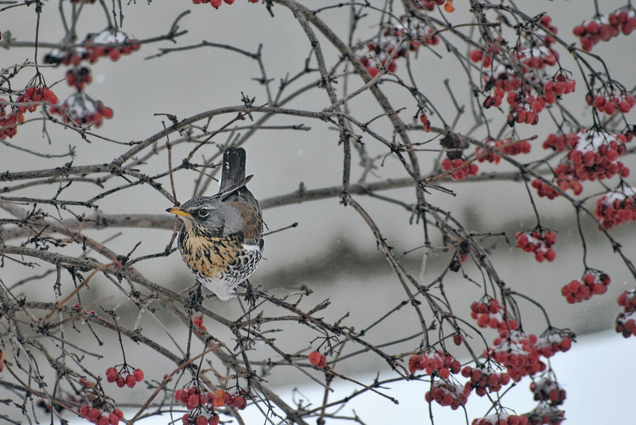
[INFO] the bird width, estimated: 0.110 m.
